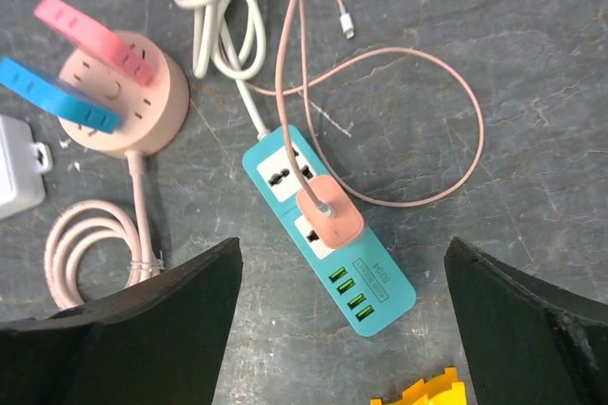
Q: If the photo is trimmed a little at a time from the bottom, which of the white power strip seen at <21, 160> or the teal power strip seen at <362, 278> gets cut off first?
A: The teal power strip.
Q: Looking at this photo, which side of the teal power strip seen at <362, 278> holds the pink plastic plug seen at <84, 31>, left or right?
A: Left.
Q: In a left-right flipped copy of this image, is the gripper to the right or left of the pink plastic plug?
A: Left.
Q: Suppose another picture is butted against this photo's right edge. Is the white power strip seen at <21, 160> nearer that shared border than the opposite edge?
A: No.
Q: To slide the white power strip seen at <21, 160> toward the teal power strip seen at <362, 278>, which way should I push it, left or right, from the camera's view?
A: Right.
